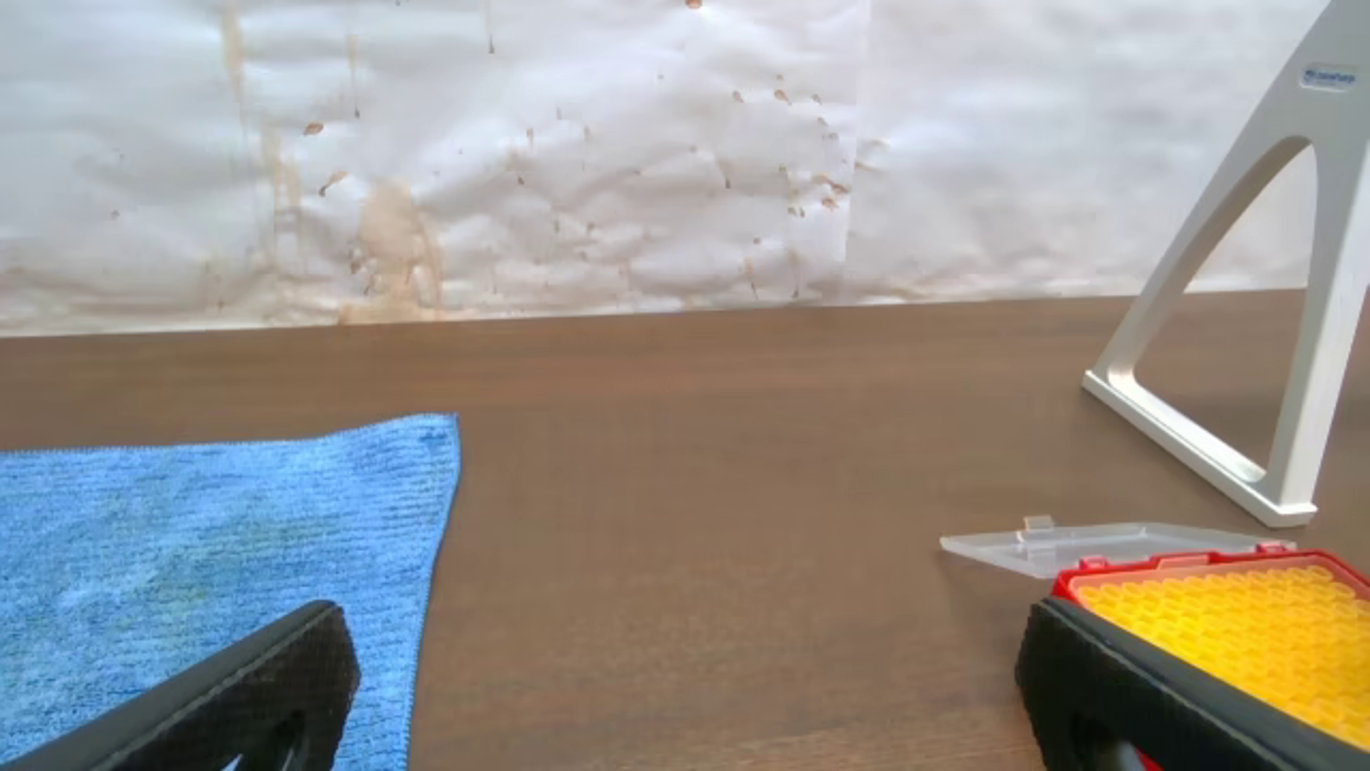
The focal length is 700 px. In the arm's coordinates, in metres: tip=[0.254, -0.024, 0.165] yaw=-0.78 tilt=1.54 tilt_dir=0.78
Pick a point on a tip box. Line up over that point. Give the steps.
Tip box: at (1221, 611)
Spot straight below the gripper: below the picture
Gap right in the picture: about 0.198 m
Gap up in the picture: about 0.127 m
Picture right, in the arm's axes = (cos(yaw), sin(yaw)) = (cos(-0.78), sin(-0.78)) = (0.711, -0.703)
Picture up, in the arm's axes = (-sin(yaw), cos(yaw)) = (0.703, 0.711)
Move = gap right * picture right + gap up * picture up = 0.198 * (0.711, -0.703) + 0.127 * (0.703, 0.711) = (0.230, -0.049) m
New position = tip + move = (0.254, -0.024) + (0.230, -0.049) = (0.484, -0.073) m
Distance to move = sqrt(0.230^2 + (-0.049)^2) = 0.235 m
Lined up to begin with (within 0.02 m)? 0.235 >= 0.02, so no
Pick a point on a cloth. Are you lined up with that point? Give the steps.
Cloth: at (195, 560)
Spot straight below the gripper: below the picture
Gap right in the picture: about -0.239 m
Gap up in the picture: about 0.175 m
Picture right, in the arm's axes = (cos(yaw), sin(yaw)) = (cos(-0.78), sin(-0.78)) = (0.711, -0.703)
Picture up, in the arm's axes = (-sin(yaw), cos(yaw)) = (0.703, 0.711)
Move = gap right * picture right + gap up * picture up = -0.239 * (0.711, -0.703) + 0.175 * (0.703, 0.711) = (-0.047, 0.292) m
New position = tip + move = (0.254, -0.024) + (-0.047, 0.292) = (0.207, 0.268) m
Distance to move = sqrt((-0.047)^2 + 0.292^2) = 0.296 m
Lined up (within 0.02 m)? 0.296 >= 0.02, so no
